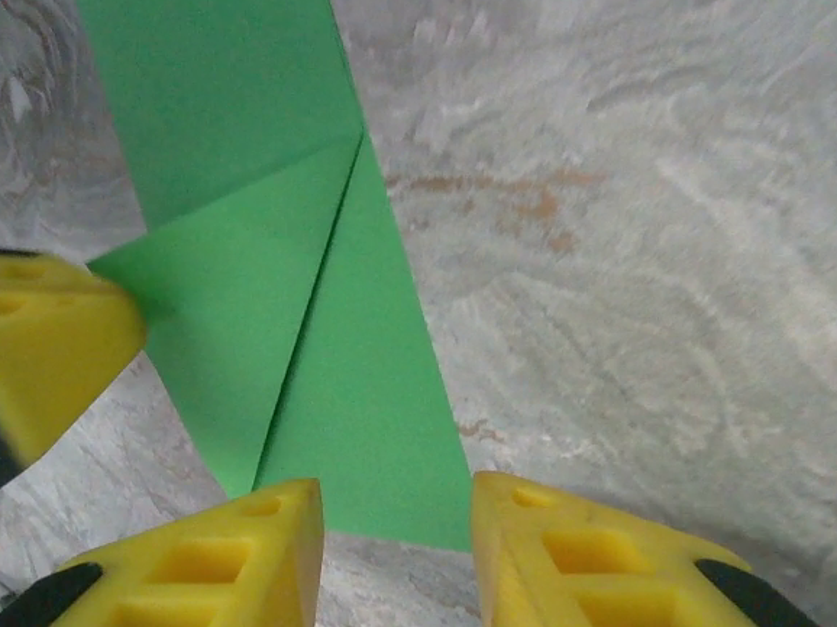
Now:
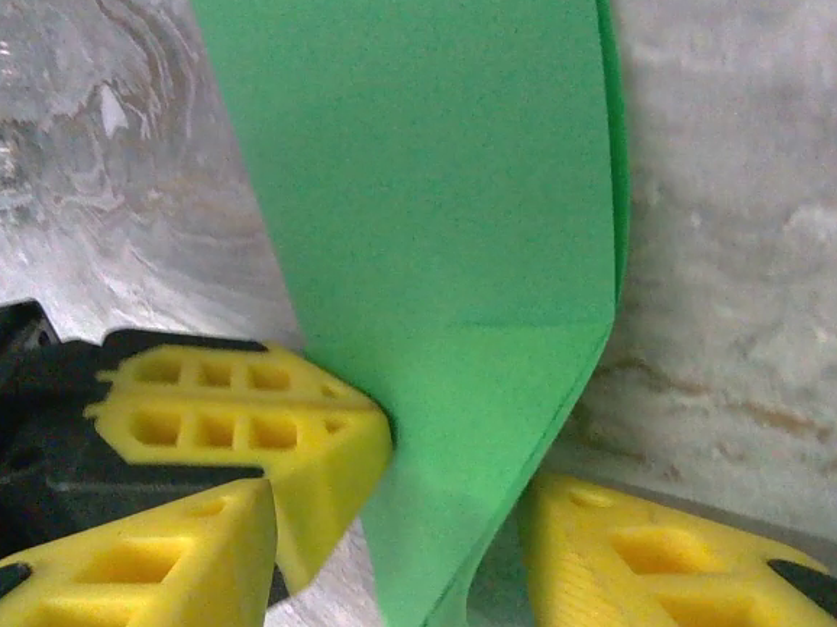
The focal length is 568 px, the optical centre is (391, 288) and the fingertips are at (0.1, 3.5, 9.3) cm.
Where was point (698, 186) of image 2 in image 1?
[368, 27]
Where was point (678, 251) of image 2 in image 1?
[367, 78]
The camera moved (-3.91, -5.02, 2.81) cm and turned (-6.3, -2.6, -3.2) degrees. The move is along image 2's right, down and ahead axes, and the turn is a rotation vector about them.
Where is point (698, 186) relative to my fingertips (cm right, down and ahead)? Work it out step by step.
Match in image 1: (368, 27)
Lens distortion: small
With the camera's turn undone = (368, 27) rotated by (6.3, 2.6, 3.2) degrees = (410, -53)
Parallax in x = 410 − 698 = -288 px
Pixels from centre = 410 − 391 = 19 px
Depth = (focal length × move right − pixels from centre × move ahead) / parallax = (568 × (-3.91) − 19 × 2.81) / (-288) = (-2220.88 − 53.39) / (-288) = -2274.27 / (-288) = 7.9 cm
Right of the camera = (x − centre x) × depth / focal length = (698 − 391) × 7.9 / 568 = 4.3 cm
Down from the camera = (y − centre y) × depth / focal length = (186 − 288) × 7.9 / 568 = -1.4 cm
Offset = (right, down, depth) − fingertips = (4.3, -1.4, 7.9) − (0.1, 3.5, 9.3) = (4.2, -4.9, -1.4) cm
Between the fingers? no
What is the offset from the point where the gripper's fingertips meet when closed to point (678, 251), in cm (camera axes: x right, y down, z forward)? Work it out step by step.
Match in image 1: (367, 78)
Lens distortion: small
With the camera's turn undone = (367, 78) rotated by (6.3, 2.6, 3.2) degrees = (406, 3)
Parallax in x = 406 − 678 = -272 px
Pixels from centre = 406 − 391 = 15 px
Depth = (focal length × move right − pixels from centre × move ahead) / parallax = (568 × (-3.91) − 15 × 2.81) / (-272) = (-2220.88 − 42.15) / (-272) = -2263.03 / (-272) = 8.3 cm
Right of the camera = (x − centre x) × depth / focal length = (678 − 391) × 8.3 / 568 = 4.2 cm
Down from the camera = (y − centre y) × depth / focal length = (251 − 288) × 8.3 / 568 = -0.5 cm
Offset = (right, down, depth) − fingertips = (4.2, -0.5, 8.3) − (0.1, 3.5, 9.3) = (4.1, -4.0, -1.0) cm
Between the fingers? no
